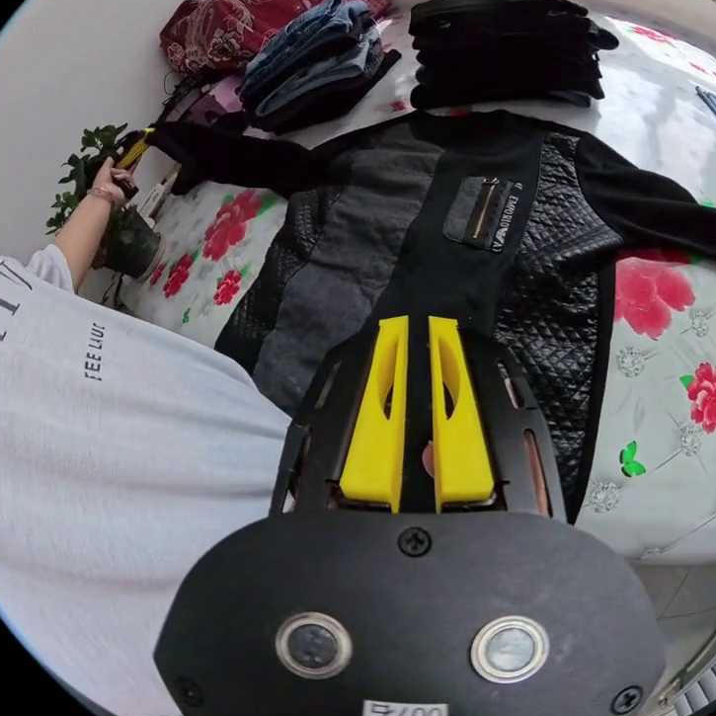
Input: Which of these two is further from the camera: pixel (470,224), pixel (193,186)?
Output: Pixel (193,186).
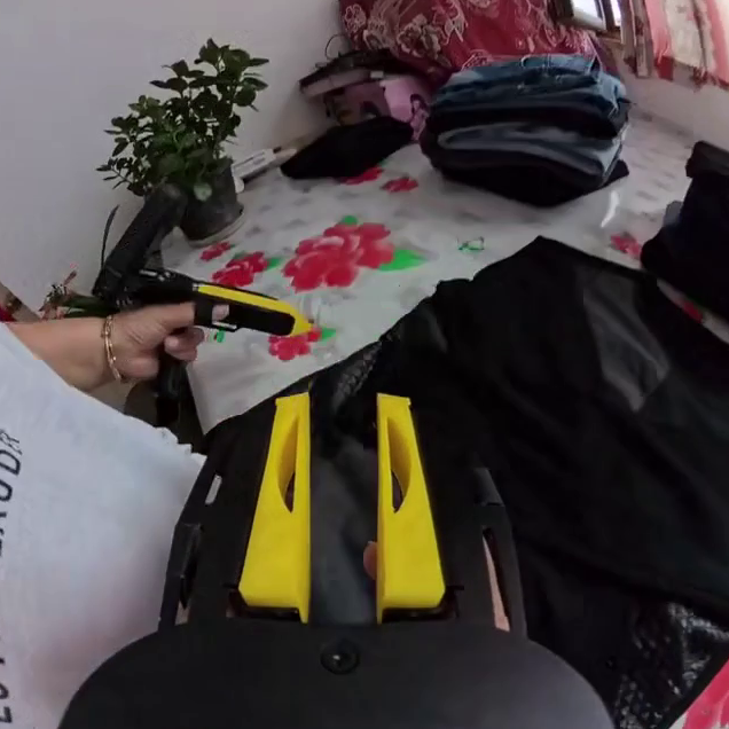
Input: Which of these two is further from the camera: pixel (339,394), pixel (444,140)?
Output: Pixel (444,140).
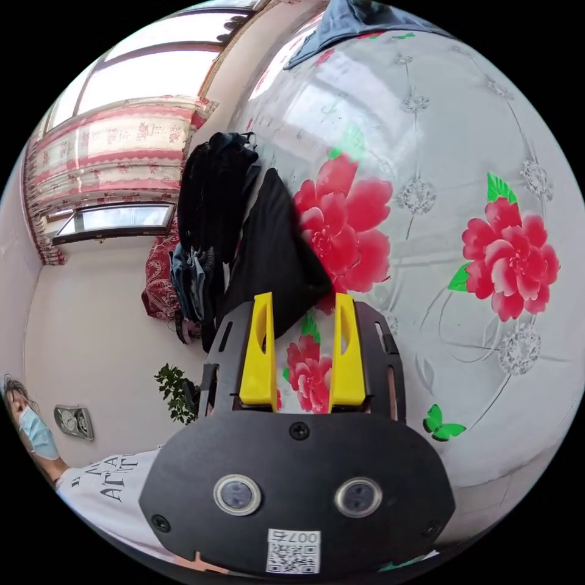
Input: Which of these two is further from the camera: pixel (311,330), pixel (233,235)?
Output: Pixel (233,235).
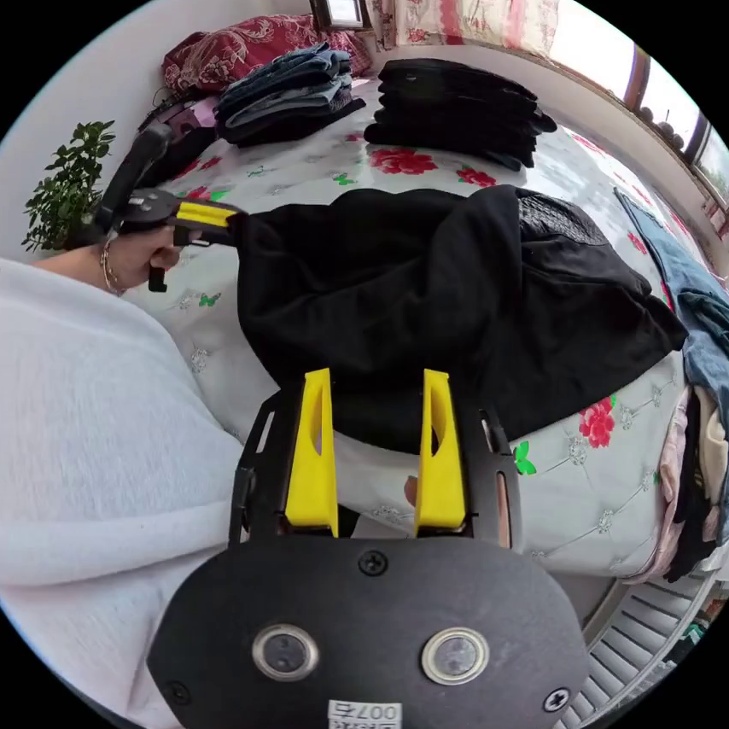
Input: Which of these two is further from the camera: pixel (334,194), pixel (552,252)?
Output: Pixel (334,194).
